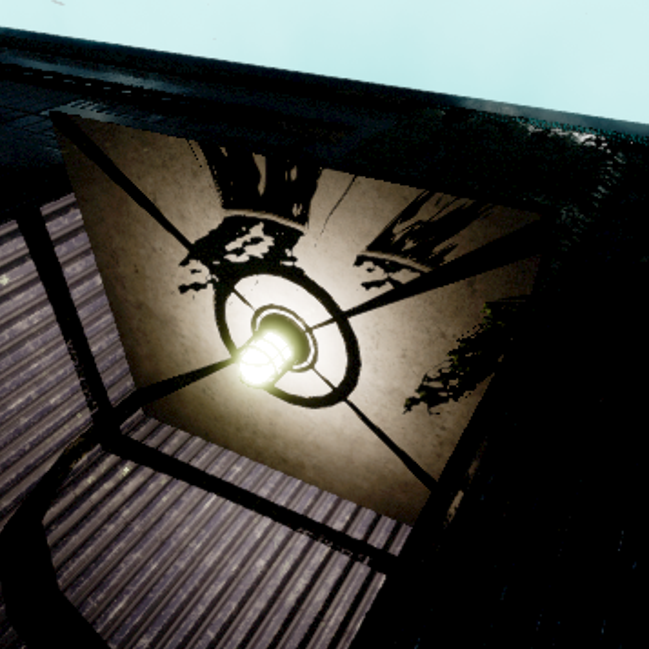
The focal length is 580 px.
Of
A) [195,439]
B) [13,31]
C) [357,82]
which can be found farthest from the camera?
[13,31]

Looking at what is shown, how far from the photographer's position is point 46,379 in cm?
418

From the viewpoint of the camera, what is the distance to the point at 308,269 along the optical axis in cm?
337

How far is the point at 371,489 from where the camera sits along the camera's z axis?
13.5 ft

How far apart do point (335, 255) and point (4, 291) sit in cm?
212

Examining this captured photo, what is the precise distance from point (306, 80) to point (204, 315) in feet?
9.54

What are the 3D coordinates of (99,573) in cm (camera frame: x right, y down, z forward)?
(-154, 172, 387)

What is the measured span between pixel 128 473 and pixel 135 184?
7.40 ft

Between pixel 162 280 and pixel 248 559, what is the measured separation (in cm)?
201

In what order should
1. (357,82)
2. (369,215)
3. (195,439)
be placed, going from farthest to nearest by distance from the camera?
(357,82), (195,439), (369,215)

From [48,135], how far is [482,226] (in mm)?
4310

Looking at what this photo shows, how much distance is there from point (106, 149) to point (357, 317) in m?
1.80

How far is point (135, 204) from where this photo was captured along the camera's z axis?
382cm

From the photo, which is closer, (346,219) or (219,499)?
(346,219)

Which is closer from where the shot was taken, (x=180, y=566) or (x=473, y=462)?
(x=473, y=462)

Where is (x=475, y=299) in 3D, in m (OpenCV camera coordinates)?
(0.75, -0.11, 2.91)

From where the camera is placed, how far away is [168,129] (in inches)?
137

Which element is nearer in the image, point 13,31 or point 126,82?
point 126,82

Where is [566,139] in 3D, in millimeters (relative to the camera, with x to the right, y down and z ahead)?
(1875, -1402, 4642)

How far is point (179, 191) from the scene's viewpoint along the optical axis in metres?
3.57

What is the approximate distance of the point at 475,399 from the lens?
10.6 ft

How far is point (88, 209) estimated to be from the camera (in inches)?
161

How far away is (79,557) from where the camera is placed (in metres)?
3.98
